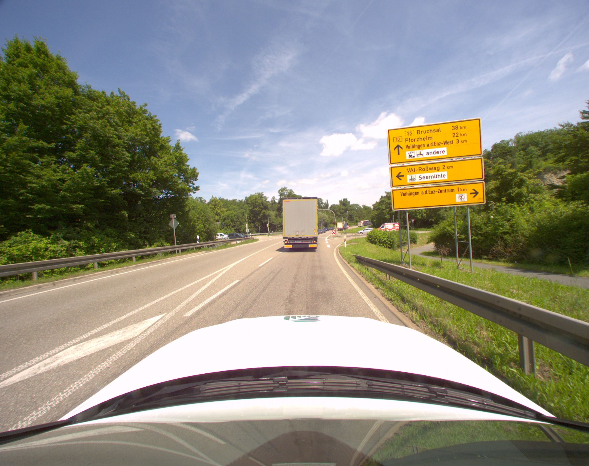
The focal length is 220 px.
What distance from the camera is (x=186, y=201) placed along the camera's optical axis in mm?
19857

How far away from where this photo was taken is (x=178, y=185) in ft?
53.6

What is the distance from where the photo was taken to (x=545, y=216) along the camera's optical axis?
11.2 m

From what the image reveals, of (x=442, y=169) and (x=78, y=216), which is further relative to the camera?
(x=78, y=216)

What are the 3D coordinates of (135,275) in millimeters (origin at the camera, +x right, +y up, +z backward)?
(-6210, -1637, -8373)

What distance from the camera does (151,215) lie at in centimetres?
1753

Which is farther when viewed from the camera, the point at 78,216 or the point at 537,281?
the point at 78,216

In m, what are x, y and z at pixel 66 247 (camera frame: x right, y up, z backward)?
(-10.50, -0.69, -9.95)

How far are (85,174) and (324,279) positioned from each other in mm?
11831

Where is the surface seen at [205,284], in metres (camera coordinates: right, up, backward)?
(-2.82, -1.58, -6.70)

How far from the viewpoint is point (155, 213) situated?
18.2m

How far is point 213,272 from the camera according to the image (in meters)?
8.73

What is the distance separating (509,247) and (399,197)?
10.8m

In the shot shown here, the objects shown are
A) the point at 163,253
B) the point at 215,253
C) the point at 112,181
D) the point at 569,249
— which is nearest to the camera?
the point at 569,249

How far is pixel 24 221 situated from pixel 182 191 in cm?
819

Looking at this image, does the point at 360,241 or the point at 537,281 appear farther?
the point at 360,241

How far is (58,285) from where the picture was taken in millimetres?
6804

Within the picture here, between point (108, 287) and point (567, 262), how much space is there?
17.4 meters

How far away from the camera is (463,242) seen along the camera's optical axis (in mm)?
18440

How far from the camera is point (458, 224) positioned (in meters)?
19.8

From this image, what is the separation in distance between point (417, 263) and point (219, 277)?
320 inches

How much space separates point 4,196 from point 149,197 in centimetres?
564

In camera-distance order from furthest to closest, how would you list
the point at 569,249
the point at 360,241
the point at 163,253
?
the point at 360,241
the point at 163,253
the point at 569,249
